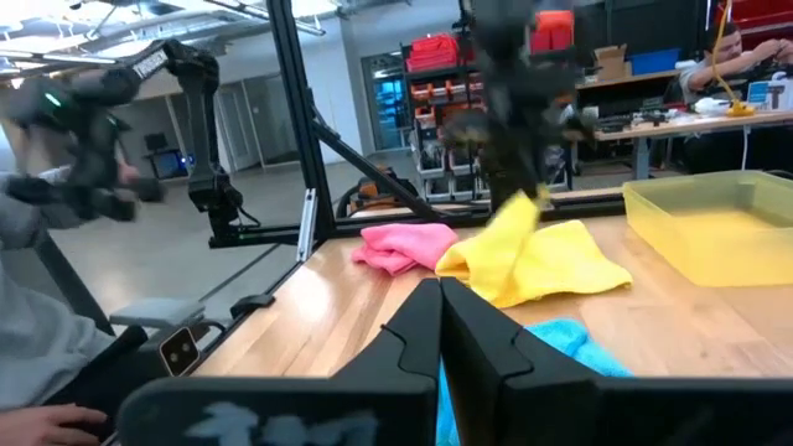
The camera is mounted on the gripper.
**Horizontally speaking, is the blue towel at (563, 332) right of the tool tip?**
Yes.

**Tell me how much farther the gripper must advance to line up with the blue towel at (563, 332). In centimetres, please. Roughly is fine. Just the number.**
20

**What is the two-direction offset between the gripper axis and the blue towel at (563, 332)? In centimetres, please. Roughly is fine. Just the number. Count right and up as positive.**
(13, -15)

